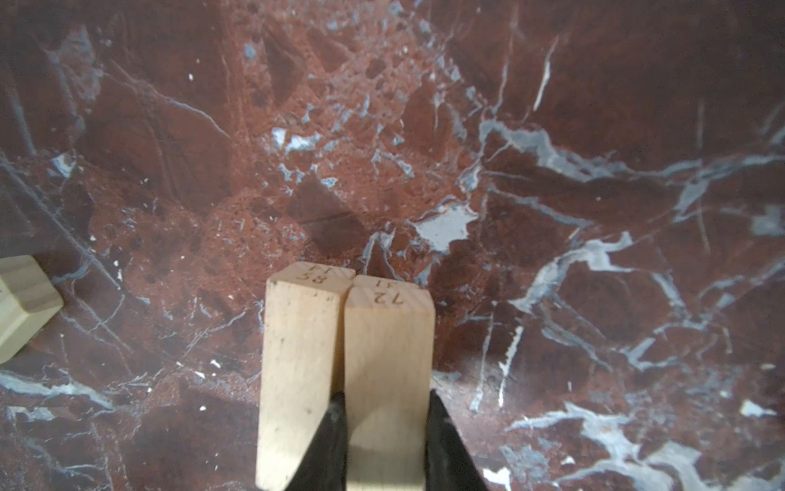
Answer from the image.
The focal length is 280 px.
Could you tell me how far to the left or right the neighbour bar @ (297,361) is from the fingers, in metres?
For the neighbour bar @ (297,361): 0.026 m left.
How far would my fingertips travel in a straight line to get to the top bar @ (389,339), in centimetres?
The fingertips are 3.2 cm from the top bar @ (389,339).
